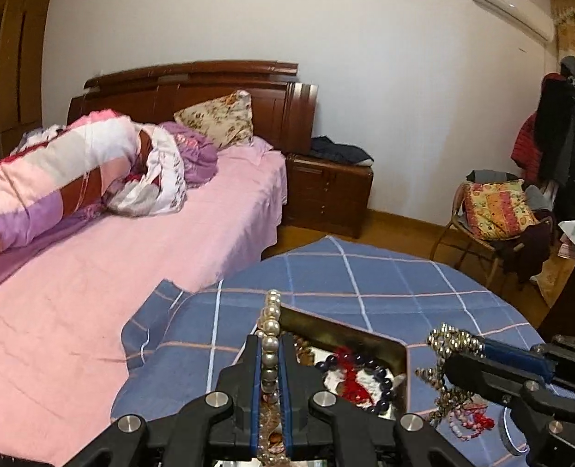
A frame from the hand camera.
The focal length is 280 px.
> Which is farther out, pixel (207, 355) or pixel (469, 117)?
Comparing pixel (469, 117) and pixel (207, 355), the more distant object is pixel (469, 117).
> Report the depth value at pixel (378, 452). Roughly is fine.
From the look of it, pixel (378, 452) is 6 centimeters from the camera.
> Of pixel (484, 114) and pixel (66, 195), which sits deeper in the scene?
Out of pixel (484, 114) and pixel (66, 195), the one further from the camera is pixel (484, 114).
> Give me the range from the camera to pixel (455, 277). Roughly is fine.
In camera coordinates, pixel (455, 277) has a depth of 44 centimeters.
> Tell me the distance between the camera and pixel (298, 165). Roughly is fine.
In camera coordinates, pixel (298, 165) has a depth of 168 centimeters.
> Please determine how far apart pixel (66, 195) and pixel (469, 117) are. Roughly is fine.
The real-world distance between pixel (66, 195) and pixel (469, 117) is approximately 241 centimeters.
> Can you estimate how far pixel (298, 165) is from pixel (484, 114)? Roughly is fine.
In the real scene, pixel (484, 114) and pixel (298, 165) are separated by 157 centimeters, point to point.
